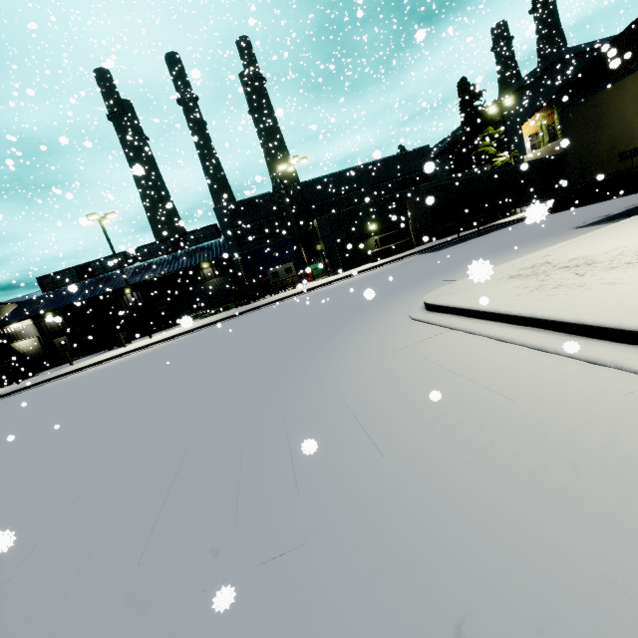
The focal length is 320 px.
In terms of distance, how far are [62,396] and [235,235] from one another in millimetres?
23816

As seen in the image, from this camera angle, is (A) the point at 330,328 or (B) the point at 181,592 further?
(A) the point at 330,328

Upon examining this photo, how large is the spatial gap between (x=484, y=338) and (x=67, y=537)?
5646mm

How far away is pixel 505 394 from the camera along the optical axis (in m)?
3.26

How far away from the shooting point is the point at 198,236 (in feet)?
140

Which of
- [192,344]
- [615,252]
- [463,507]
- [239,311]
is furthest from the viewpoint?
[239,311]

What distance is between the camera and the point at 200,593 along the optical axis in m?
2.17

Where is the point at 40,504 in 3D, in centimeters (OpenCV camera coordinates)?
(-369, 246, 422)

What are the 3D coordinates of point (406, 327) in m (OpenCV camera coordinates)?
(1.83, 0.18, 6.68)

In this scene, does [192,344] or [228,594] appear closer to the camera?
[228,594]

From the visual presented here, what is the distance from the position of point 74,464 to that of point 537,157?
37.0 meters

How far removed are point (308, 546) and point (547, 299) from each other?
4660mm

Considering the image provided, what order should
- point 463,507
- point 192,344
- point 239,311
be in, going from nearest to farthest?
point 463,507 → point 192,344 → point 239,311

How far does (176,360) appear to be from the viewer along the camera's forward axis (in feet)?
40.5

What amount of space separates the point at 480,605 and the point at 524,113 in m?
59.5

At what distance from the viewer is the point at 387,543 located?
2.08m

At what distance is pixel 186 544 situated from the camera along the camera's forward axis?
266 cm

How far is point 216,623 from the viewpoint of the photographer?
1.94m

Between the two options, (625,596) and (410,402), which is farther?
(410,402)

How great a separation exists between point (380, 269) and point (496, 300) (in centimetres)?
1676

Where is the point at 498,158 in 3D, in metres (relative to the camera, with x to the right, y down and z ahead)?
(18.47, -16.53, 32.75)

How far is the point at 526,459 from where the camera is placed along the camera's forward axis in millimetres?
2381

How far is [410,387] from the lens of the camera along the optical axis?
4059mm
